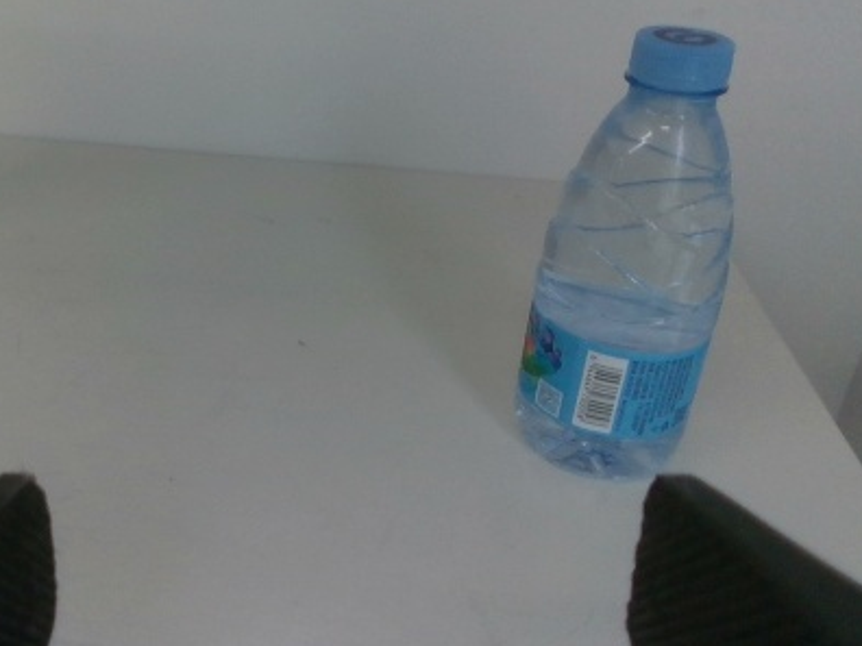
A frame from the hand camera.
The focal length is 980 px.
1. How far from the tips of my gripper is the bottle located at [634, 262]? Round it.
Approximately 25 cm
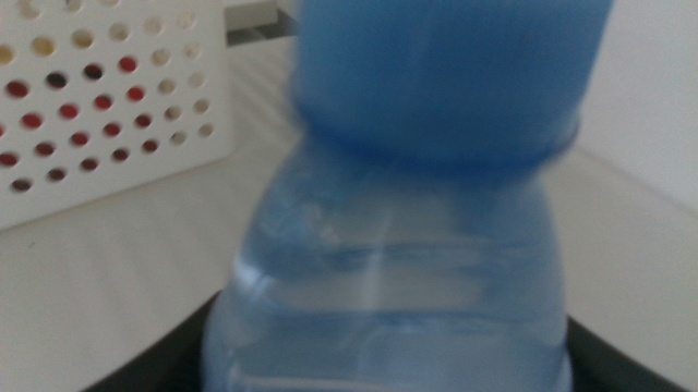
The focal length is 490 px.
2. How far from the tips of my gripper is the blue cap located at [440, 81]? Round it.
Approximately 23 cm
